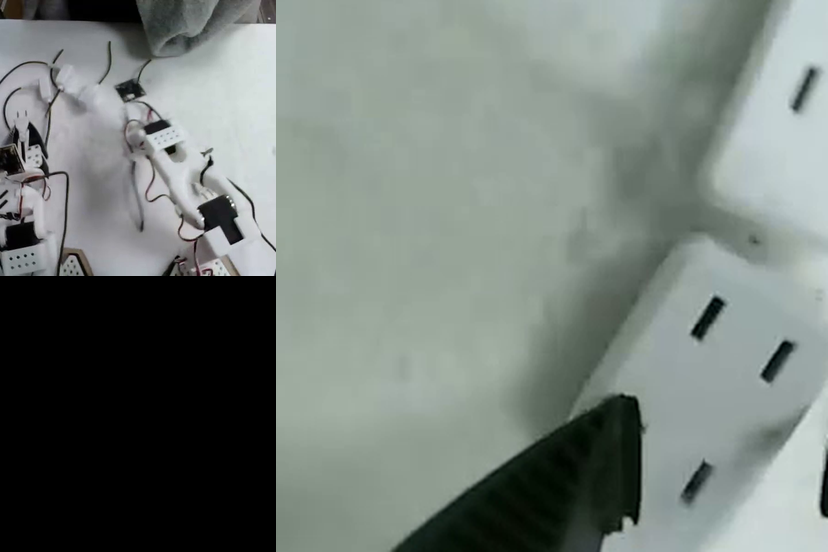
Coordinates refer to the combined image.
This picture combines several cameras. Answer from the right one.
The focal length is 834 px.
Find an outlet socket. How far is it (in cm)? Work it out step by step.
Pixel: (722, 365)
Opposite edges: (612, 345), (774, 453)
Size in the image = √((774 - 612)² + (453 - 345)²) = 195 px
Actual size ≈ 3.2 cm
Depth = focal length × actual size / size in the image = 834 × 3.2 / 195 = 13.7 cm
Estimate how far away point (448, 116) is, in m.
0.143
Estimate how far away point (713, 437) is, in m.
0.139
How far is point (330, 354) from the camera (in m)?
0.150
